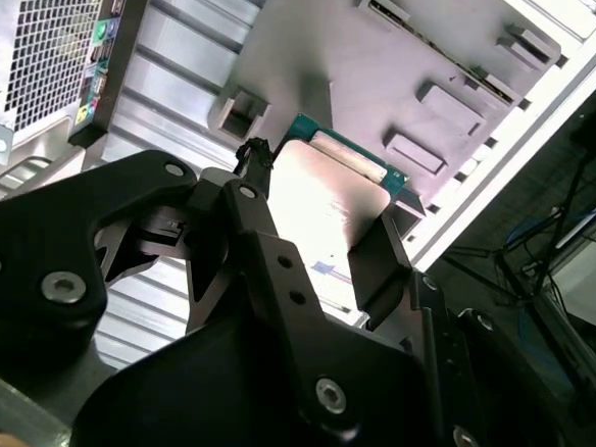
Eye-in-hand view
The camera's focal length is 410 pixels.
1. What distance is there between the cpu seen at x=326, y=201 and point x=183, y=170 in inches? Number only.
2.1
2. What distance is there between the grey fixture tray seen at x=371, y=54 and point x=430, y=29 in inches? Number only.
1.8
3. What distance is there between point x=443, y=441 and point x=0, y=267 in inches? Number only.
3.0
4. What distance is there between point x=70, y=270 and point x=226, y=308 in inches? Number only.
1.5
